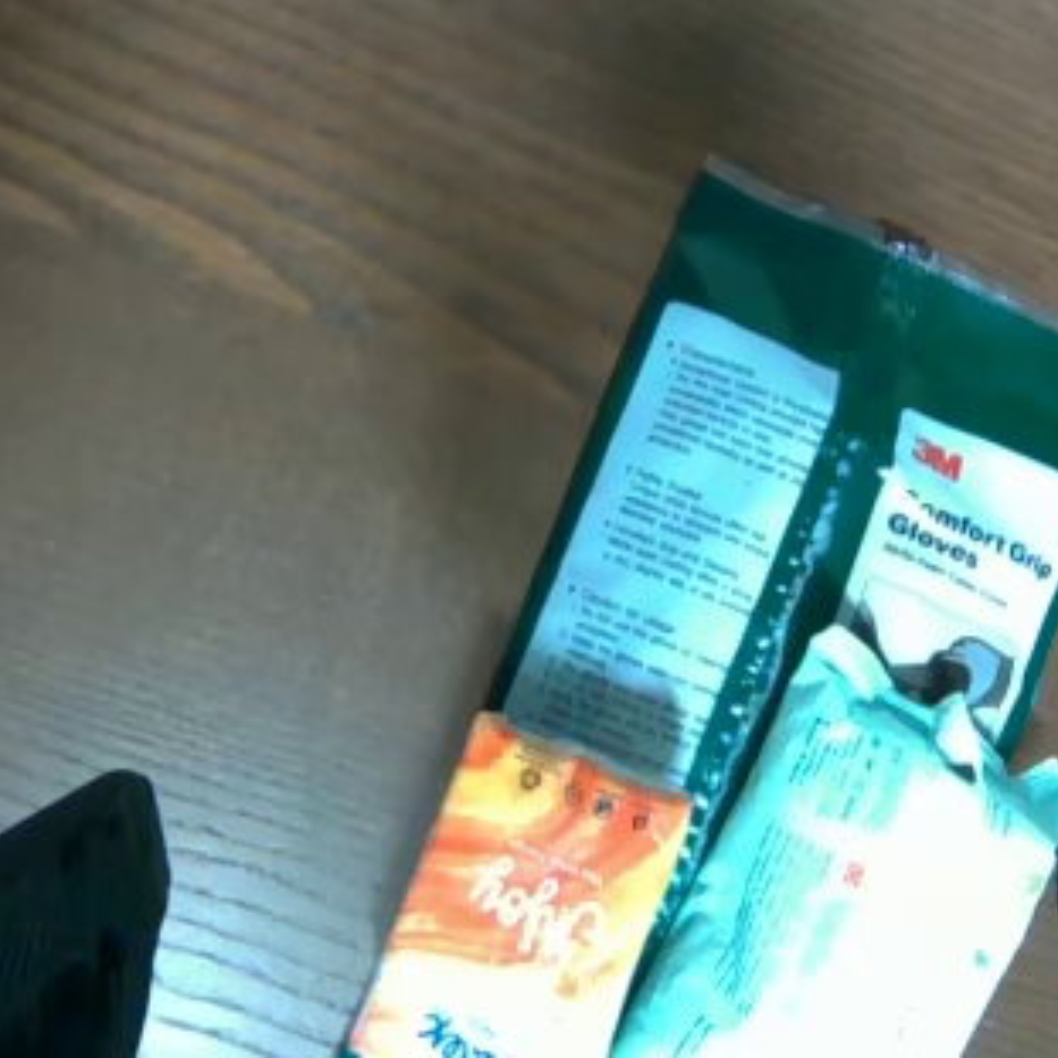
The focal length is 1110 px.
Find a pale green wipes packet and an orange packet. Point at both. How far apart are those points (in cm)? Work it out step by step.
Pale green wipes packet: at (875, 875), depth ≈ 24.8 cm
Orange packet: at (511, 954), depth ≈ 23.0 cm
Difference across the image ≈ 8.1 cm
Depth difference = 24.8 - 23.0 = 1.8 cm
Straight-line distance = √(difference across the image² + depth difference²) = √(8.1² + 1.8²) = 8.3 cm
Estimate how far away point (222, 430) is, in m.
0.275
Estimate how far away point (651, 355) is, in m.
0.291
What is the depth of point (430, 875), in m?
0.235
